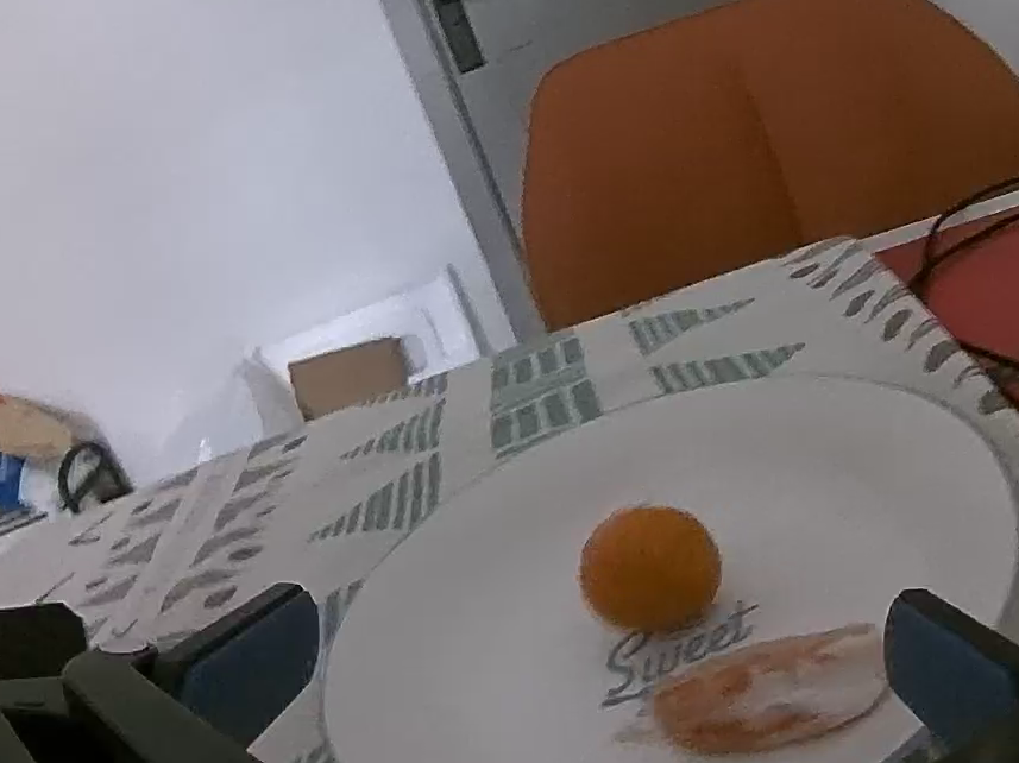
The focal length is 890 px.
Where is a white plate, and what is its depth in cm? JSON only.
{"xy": [475, 682], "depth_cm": 26.8}
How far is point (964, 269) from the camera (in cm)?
45.5
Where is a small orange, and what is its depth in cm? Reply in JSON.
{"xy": [653, 563], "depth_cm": 26.1}
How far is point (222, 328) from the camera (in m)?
1.77
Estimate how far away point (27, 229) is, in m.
1.65
